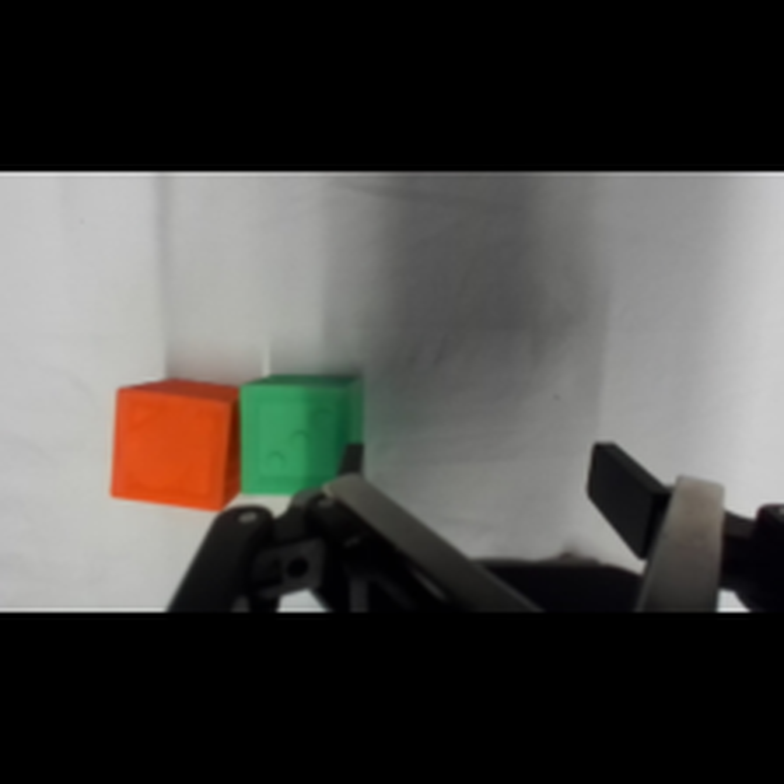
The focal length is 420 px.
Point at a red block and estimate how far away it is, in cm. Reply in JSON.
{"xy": [176, 442], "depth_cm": 20.1}
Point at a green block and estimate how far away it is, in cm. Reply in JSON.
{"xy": [299, 432], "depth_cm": 20.2}
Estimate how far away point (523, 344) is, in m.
0.24
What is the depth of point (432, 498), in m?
0.25
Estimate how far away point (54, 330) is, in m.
0.24
